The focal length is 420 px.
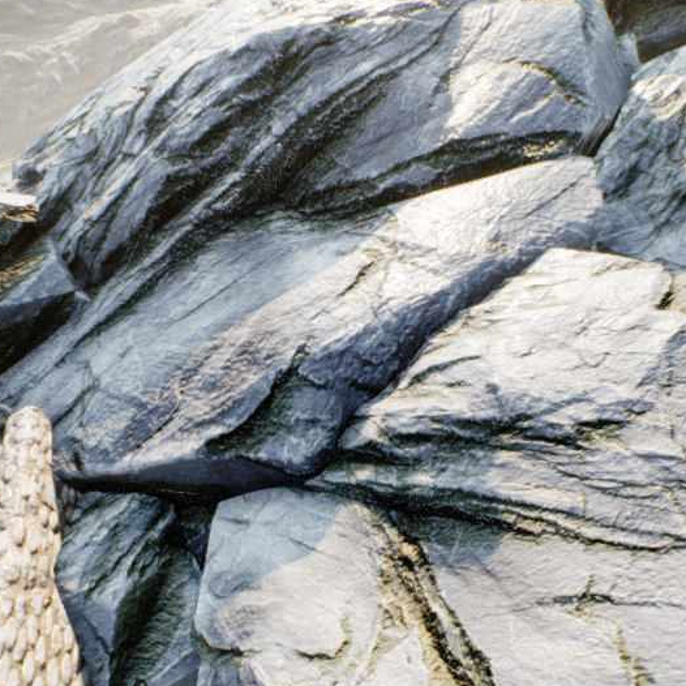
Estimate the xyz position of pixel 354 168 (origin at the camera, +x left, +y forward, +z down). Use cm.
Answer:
(-19, 887, -356)

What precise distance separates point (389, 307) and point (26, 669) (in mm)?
5822

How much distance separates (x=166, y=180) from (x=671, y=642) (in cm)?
1004

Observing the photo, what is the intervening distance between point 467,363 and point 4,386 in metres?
9.23

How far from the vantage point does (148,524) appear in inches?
237

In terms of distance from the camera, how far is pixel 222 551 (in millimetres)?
5157

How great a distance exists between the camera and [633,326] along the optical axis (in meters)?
4.21

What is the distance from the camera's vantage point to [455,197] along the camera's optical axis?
7.44 metres

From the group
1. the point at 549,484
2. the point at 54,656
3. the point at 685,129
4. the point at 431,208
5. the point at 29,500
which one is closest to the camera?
the point at 549,484

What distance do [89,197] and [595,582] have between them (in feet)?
39.5

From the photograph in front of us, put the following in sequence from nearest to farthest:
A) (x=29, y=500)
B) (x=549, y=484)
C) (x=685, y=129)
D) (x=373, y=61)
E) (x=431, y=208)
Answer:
(x=549, y=484) < (x=29, y=500) < (x=431, y=208) < (x=685, y=129) < (x=373, y=61)

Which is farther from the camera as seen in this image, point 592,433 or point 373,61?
point 373,61

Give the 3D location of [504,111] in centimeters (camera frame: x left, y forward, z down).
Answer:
(-298, 834, -431)

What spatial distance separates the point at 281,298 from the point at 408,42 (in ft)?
24.1

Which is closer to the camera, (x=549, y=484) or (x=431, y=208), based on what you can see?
(x=549, y=484)

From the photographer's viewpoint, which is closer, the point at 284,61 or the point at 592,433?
the point at 592,433

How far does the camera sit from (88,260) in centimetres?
918

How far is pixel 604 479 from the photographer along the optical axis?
3.53 m

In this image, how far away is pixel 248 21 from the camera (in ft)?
37.3

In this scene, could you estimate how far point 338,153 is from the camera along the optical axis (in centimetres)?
926

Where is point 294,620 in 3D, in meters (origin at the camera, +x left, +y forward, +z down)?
(0.49, 3.99, 2.77)

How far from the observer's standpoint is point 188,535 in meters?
6.22

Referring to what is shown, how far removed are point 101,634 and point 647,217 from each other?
10999 millimetres
